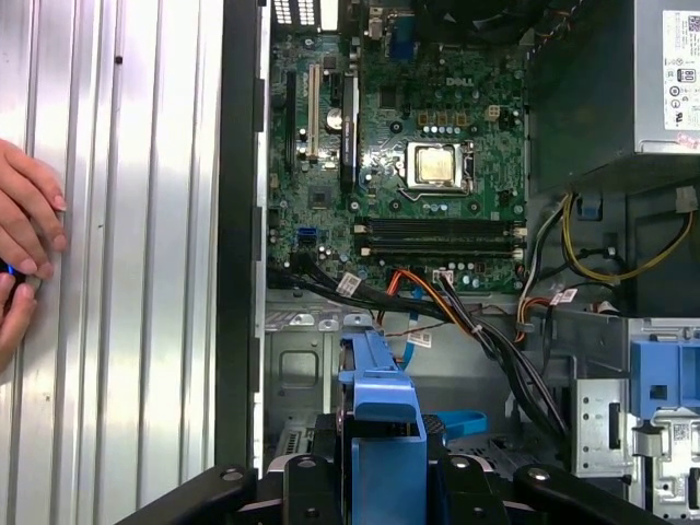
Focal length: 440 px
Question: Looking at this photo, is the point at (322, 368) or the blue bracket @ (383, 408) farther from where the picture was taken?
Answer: point at (322, 368)

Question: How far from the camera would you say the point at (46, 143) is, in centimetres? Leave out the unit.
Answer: 42.3

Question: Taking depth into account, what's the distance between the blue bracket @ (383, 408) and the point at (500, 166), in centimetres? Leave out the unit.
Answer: 35.6

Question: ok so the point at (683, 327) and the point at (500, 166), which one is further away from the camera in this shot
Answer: point at (500, 166)

